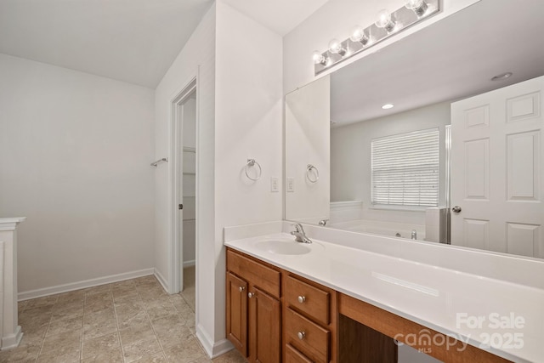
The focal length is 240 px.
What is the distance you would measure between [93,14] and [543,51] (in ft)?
9.03

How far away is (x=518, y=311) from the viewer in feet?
2.48

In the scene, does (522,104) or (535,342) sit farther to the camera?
(522,104)

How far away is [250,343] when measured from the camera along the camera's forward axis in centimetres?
148

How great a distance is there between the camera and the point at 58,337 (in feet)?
6.24

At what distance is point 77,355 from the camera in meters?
1.71

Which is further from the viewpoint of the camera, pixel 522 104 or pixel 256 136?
pixel 256 136

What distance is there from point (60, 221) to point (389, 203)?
336 centimetres

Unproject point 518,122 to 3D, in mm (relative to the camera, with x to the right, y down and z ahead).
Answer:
(977, -233, 963)

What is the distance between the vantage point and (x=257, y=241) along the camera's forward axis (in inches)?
68.7

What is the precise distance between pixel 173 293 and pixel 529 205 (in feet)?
9.67

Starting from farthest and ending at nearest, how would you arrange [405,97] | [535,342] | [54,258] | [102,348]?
[54,258] → [102,348] → [405,97] → [535,342]

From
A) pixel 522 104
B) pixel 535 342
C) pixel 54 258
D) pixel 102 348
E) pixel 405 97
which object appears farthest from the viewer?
pixel 54 258

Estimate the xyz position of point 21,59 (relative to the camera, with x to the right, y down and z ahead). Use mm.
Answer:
(-2628, -1285, 2545)

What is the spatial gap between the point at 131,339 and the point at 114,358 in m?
0.20

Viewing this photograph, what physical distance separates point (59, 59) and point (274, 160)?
2.58 m

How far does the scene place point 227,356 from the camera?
169 cm

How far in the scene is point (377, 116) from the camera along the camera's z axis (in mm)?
1490

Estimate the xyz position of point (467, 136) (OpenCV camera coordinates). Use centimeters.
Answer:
(89, -20, 110)

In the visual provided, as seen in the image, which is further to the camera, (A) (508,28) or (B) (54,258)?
(B) (54,258)

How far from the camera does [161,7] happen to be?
183cm

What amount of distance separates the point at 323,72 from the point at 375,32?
1.37 feet

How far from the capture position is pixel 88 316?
2.21m
